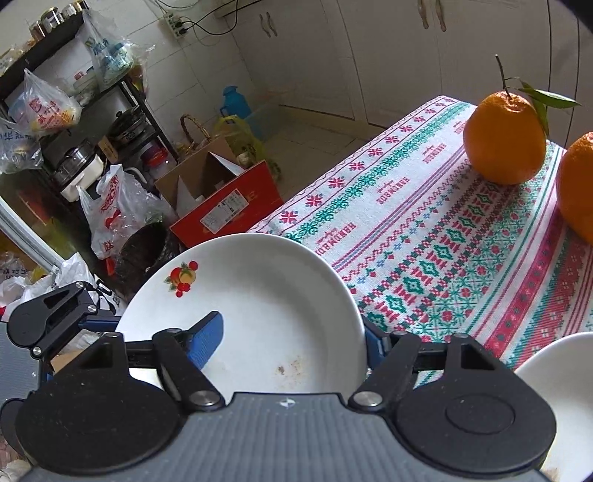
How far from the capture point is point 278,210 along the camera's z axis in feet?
0.81

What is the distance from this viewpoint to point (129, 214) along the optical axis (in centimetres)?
95.0

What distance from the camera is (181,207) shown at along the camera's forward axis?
870 mm

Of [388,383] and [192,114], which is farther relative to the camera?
[192,114]

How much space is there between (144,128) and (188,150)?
28.7 centimetres

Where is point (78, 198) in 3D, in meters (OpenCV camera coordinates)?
(-0.921, -0.246, 0.936)

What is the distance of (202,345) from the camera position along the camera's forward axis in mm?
117

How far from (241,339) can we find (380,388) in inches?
4.61

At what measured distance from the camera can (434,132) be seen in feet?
0.80

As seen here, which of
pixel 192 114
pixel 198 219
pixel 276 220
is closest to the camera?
pixel 276 220

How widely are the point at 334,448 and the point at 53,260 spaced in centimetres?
100.9

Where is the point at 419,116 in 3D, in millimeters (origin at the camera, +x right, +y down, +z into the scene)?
(156, -164, 270)

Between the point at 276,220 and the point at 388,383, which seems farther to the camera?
the point at 276,220

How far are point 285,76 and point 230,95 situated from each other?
1.035ft

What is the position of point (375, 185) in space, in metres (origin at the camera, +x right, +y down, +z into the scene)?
(0.075, -0.060, 0.224)

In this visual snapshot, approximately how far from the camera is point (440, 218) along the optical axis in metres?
0.19

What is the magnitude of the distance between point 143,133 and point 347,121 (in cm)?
99.6

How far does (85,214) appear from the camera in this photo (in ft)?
3.00

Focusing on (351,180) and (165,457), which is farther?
(351,180)

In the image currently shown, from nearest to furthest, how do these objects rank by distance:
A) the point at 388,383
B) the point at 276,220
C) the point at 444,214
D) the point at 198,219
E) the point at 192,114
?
the point at 388,383
the point at 444,214
the point at 276,220
the point at 198,219
the point at 192,114

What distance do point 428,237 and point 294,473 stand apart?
0.602 feet

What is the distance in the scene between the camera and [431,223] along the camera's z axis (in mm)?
186

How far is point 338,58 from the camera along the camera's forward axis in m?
0.92
